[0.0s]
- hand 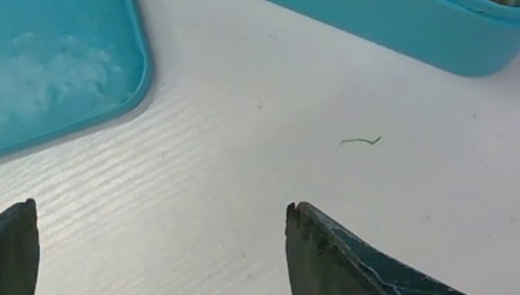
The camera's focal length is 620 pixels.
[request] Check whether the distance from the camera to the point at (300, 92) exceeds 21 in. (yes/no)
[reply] no
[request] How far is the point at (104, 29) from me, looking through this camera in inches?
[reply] 11.7 in
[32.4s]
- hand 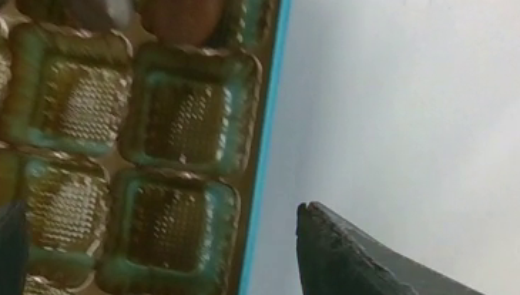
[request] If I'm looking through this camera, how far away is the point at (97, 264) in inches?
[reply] 9.0 in
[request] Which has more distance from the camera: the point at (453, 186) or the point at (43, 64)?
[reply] the point at (453, 186)
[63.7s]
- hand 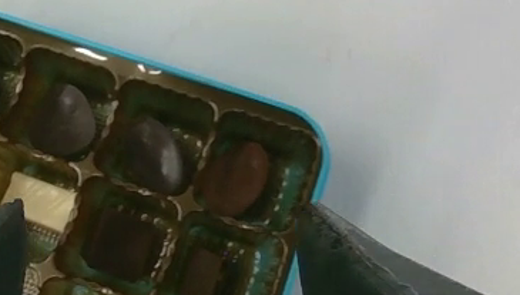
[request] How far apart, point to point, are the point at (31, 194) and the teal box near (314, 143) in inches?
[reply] 4.6 in
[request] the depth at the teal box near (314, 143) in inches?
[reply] 9.6 in
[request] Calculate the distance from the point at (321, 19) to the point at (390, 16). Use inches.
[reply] 1.3 in
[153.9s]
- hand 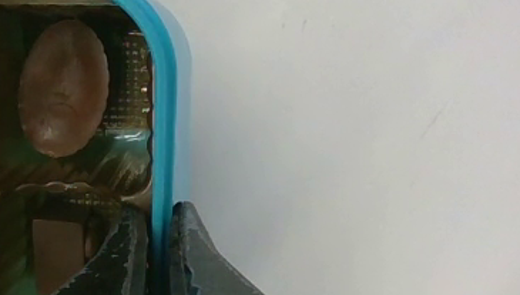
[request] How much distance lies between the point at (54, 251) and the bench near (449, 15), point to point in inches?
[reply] 10.1 in
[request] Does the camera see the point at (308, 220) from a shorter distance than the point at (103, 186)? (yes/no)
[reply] no
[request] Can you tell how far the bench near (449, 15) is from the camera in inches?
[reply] 13.6 in
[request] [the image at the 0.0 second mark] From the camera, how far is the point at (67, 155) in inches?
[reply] 11.2 in
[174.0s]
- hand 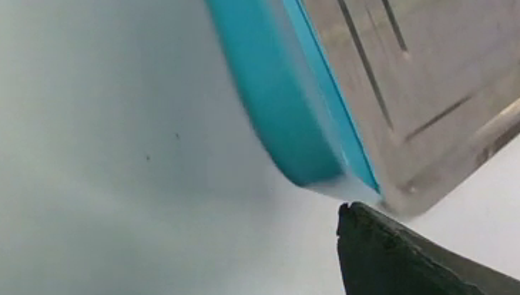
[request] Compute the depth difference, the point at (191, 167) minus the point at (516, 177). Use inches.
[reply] -7.9 in
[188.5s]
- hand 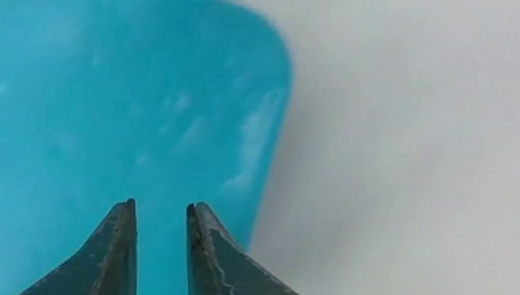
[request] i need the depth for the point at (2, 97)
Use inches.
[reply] 7.6 in
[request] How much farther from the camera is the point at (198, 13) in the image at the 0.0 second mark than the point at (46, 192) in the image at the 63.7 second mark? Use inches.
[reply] 2.1 in
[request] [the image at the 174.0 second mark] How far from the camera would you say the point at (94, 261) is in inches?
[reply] 10.1 in
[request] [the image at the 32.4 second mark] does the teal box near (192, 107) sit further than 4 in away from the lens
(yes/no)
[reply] yes
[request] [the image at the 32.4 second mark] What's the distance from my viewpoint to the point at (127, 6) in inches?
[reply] 8.6 in
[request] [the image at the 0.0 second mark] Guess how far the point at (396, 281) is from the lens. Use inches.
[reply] 3.9 in
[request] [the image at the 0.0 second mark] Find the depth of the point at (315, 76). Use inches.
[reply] 11.4 in
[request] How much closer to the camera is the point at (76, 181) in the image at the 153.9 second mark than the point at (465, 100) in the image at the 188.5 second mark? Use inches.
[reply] 5.6 in
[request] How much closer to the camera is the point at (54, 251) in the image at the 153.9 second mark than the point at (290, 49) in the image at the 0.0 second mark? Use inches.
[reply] 5.0 in
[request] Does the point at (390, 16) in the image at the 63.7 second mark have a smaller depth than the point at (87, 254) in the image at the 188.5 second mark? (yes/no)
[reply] no
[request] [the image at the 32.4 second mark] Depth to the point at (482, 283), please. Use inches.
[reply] 10.2 in
